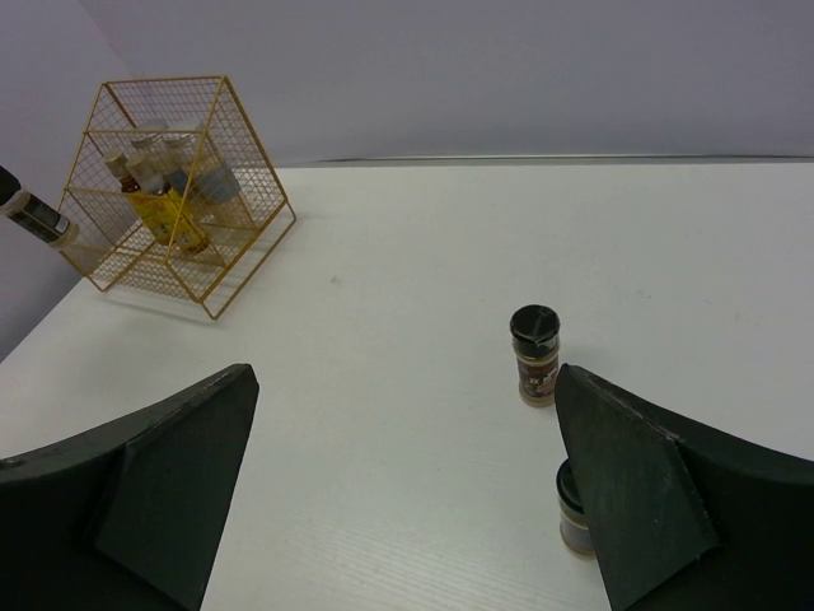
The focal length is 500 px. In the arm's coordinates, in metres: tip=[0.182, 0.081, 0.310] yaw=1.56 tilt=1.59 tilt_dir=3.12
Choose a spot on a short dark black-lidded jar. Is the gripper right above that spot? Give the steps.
Short dark black-lidded jar: pixel (536, 323)
Spot straight below the gripper: (509, 605)
Offset right in the image ~ 0.055 m
Offset up in the image ~ 0.180 m
Image right, in the arm's axes = (cos(yaw), sin(yaw)) = (cos(1.56), sin(1.56)) = (0.011, 1.000)
Image up, in the arm's axes = (-sin(yaw), cos(yaw)) = (-1.000, 0.011)
Move = offset right * image right + offset up * image up = 0.055 * (0.011, 1.000) + 0.180 * (-1.000, 0.011) = (-0.179, 0.057) m
New position = tip + move = (0.182, 0.081) + (-0.179, 0.057) = (0.003, 0.138) m
Length of the move = sqrt((-0.179)**2 + 0.057**2) = 0.188 m
Lined up (within 0.02 m)? 0.188 >= 0.02, so no
